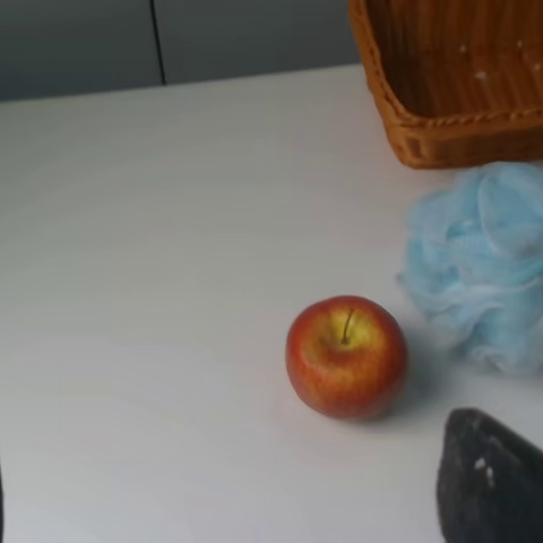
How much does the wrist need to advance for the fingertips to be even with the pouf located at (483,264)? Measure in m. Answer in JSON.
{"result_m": 0.29}
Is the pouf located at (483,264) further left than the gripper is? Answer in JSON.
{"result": false}
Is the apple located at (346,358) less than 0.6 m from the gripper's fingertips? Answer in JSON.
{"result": true}
